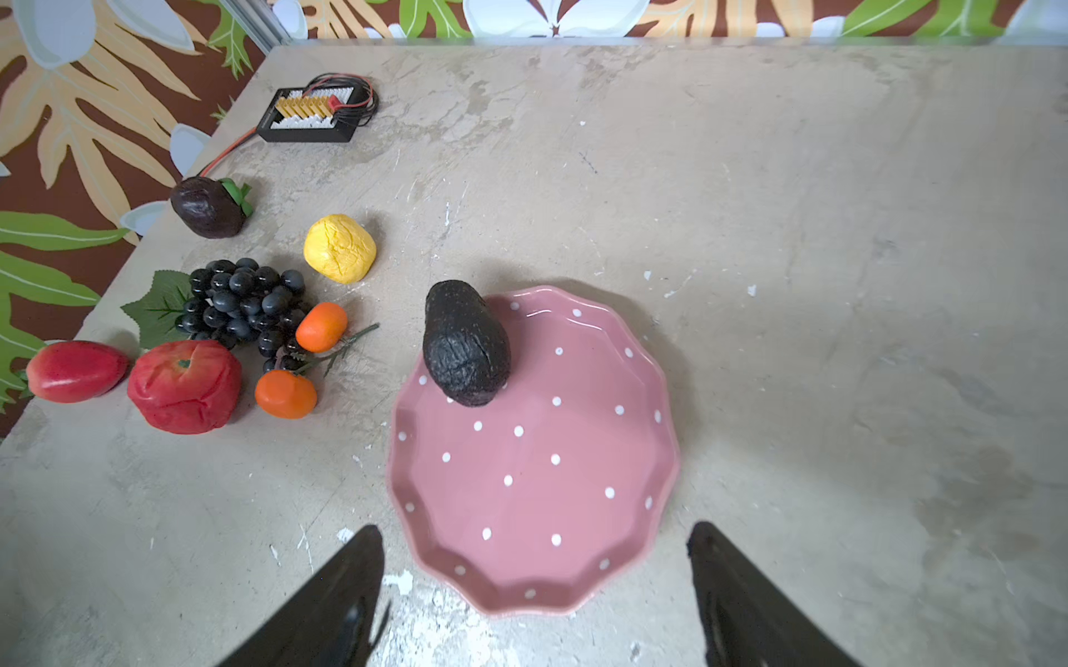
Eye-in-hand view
For someone behind the camera facing the same way, is the red apple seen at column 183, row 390 on their left-hand side? yes
Would a gripper moving from the red apple to the dark bumpy plastic avocado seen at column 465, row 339 need to go rightward in the frame? yes
